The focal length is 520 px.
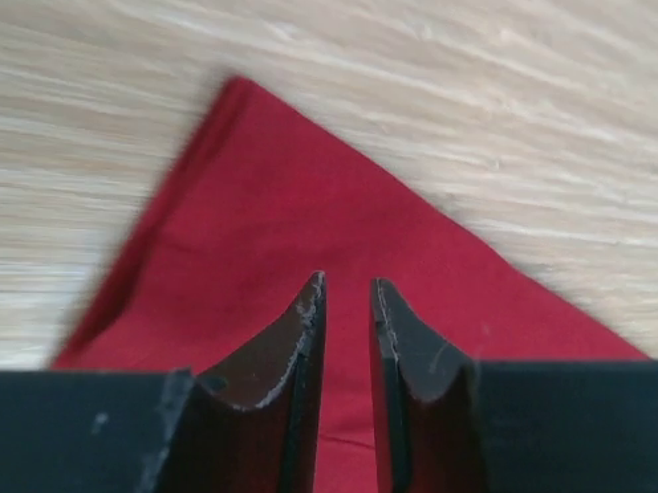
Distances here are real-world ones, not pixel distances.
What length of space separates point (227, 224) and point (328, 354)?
0.085 m

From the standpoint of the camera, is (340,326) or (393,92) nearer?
(393,92)

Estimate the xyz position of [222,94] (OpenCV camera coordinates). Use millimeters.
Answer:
(-40, -57, 197)

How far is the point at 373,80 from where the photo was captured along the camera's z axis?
0.727 feet

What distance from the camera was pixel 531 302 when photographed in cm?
30.7

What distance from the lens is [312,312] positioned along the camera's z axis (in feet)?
0.374

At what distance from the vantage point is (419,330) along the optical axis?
10.1cm

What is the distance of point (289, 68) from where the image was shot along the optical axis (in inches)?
8.05

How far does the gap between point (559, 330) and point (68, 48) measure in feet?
0.997

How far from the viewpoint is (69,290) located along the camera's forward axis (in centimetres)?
19.6

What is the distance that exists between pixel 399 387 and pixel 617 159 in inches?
11.75

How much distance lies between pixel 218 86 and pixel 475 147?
13.1 centimetres

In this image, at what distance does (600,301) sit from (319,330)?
300 mm

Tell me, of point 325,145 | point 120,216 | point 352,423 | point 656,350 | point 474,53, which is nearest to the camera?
point 120,216

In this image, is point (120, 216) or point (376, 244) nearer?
point (120, 216)

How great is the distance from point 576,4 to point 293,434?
0.276 metres

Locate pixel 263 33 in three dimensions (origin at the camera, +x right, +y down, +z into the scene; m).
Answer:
(-0.025, -0.081, 0.196)

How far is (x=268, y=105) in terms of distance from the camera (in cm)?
20.3

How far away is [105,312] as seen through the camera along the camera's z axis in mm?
204

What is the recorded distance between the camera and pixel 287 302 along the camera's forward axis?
0.773 feet

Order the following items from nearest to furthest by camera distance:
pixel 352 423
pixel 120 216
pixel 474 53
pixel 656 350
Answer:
pixel 120 216, pixel 474 53, pixel 352 423, pixel 656 350

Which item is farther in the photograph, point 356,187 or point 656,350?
point 656,350

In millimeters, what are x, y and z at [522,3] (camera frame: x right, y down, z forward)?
(94, -119, 242)
